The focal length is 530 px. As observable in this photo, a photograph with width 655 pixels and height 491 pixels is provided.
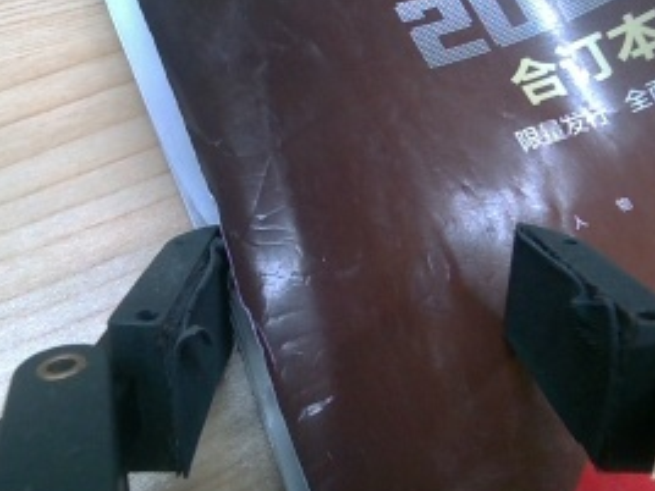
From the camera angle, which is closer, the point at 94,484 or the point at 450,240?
the point at 94,484

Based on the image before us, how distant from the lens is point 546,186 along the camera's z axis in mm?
109

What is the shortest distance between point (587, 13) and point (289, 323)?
0.346ft

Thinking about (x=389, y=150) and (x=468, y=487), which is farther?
(x=389, y=150)

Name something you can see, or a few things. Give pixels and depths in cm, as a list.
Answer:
- cover [382, 186]: 10.6 cm

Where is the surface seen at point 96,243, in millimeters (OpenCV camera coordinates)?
(-51, -1, 115)

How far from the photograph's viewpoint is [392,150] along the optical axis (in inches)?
4.36

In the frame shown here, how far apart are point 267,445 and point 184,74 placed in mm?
78

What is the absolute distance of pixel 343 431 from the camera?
0.293ft

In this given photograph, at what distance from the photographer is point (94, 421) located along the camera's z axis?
5.4 cm

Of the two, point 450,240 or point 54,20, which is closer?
point 450,240

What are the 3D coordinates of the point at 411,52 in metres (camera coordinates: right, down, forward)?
(0.020, -0.045, 0.123)

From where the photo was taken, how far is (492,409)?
92 mm

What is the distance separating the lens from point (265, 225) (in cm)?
9.9

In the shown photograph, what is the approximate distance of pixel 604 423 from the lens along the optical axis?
7.0cm

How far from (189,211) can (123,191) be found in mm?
21

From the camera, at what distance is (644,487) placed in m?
0.089
